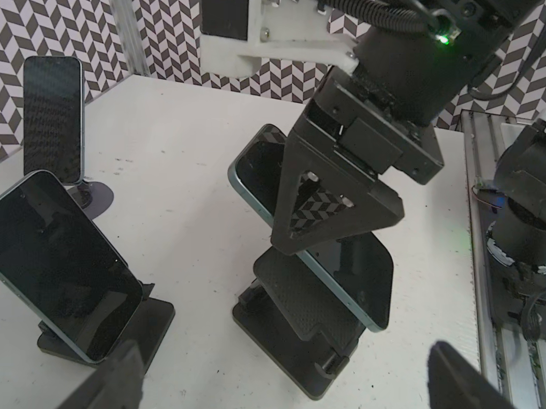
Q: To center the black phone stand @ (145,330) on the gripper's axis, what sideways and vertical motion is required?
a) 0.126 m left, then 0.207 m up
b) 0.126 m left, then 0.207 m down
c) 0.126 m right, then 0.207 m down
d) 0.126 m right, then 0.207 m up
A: b) 0.126 m left, then 0.207 m down
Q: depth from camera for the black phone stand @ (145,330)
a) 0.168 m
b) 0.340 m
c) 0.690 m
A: b) 0.340 m
